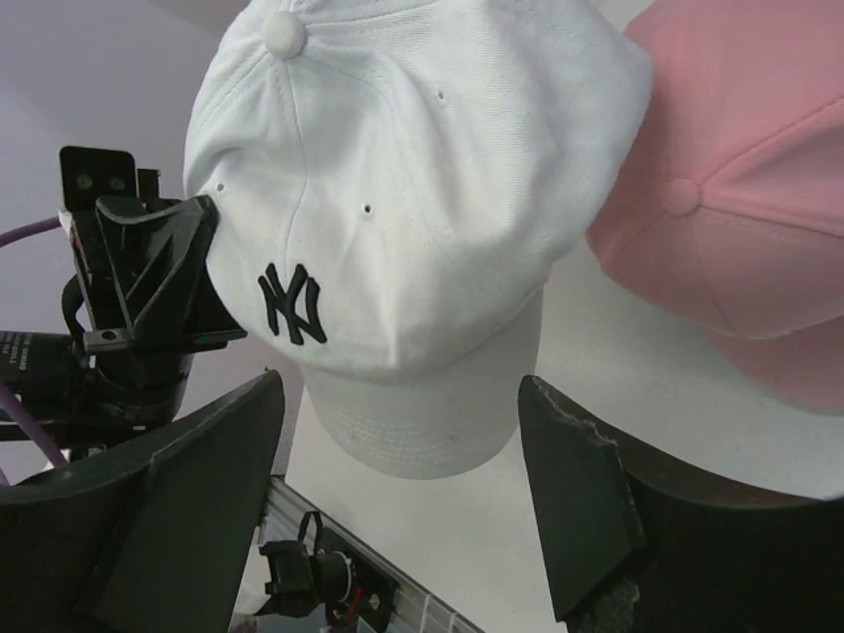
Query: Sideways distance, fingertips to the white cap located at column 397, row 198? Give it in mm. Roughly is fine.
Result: 4 mm left
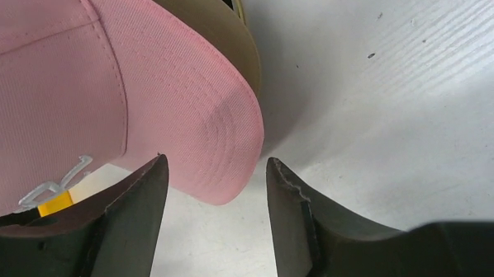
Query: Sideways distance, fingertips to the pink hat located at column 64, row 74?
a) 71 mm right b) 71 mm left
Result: b) 71 mm left
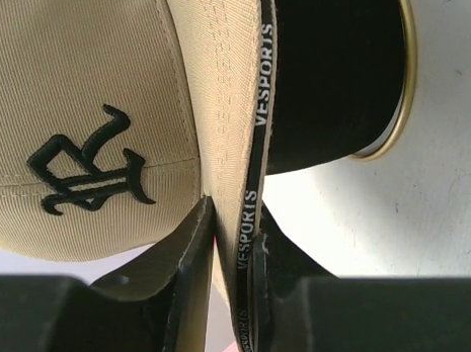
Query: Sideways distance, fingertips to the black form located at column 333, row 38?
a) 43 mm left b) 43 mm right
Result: b) 43 mm right
